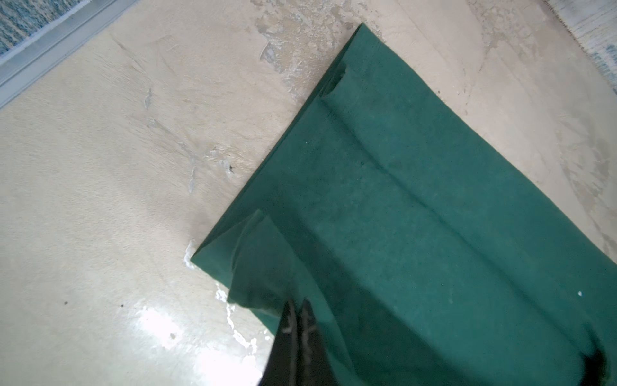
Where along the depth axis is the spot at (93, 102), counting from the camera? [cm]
That's 15.0 centimetres.

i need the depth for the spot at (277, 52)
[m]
About 0.185 metres from the camera.

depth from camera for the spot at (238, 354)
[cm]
It's roughly 15.4 centimetres from the lens.

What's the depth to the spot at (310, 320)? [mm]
About 78 millimetres.

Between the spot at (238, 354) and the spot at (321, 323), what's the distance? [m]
roughly 0.063 metres

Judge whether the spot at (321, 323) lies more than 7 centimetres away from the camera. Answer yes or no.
yes

